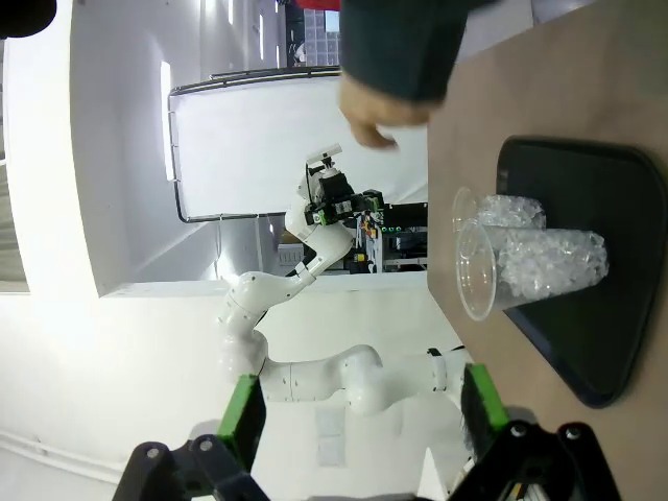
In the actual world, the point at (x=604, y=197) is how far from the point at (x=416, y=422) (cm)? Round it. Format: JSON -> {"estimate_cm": 233}
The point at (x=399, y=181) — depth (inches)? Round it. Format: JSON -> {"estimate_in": 93}
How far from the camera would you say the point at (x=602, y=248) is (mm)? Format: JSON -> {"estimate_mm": 299}
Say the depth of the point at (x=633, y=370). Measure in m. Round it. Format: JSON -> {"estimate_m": 0.26}
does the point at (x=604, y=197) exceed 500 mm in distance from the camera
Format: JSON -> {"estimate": false}
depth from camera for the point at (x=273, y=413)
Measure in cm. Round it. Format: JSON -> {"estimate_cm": 227}
